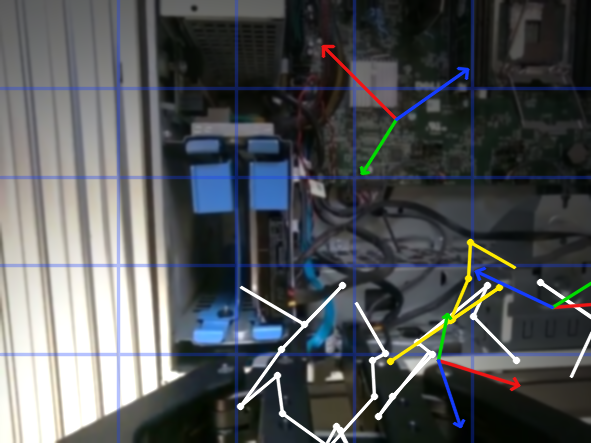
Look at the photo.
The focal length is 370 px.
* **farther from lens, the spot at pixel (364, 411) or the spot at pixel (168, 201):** spot at pixel (168, 201)
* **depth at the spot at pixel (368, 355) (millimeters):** 117
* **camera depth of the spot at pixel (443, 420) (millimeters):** 99
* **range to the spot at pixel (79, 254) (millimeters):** 345
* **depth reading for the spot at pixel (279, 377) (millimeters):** 99
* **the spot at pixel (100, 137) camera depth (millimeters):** 339
